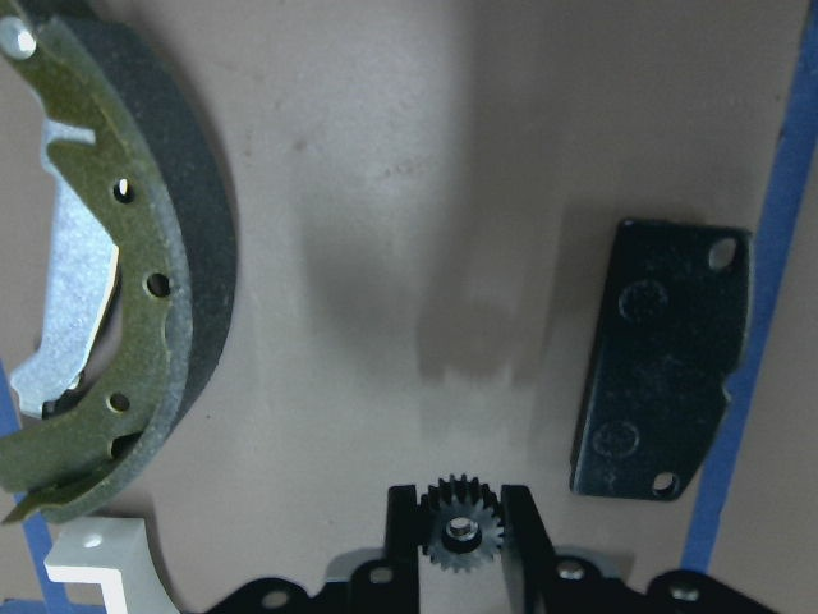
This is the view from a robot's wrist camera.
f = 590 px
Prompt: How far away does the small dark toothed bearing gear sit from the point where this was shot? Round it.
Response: 0.16 m.

